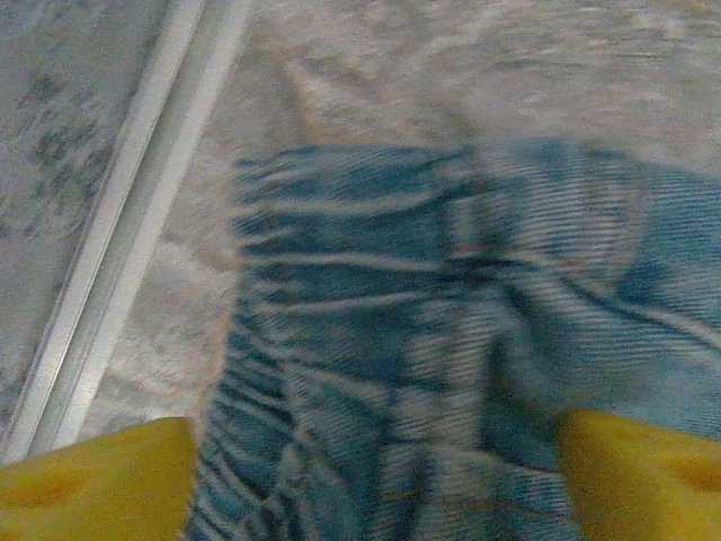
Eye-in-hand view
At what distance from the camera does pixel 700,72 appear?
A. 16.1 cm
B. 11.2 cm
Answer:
B
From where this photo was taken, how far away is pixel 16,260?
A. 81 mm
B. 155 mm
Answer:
B
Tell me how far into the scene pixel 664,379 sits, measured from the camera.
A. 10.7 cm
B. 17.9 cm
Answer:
A
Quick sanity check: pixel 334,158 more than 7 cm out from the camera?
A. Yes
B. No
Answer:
A
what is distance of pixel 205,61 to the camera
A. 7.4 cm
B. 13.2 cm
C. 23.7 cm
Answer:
B
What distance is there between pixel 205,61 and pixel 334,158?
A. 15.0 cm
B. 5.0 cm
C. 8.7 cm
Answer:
B
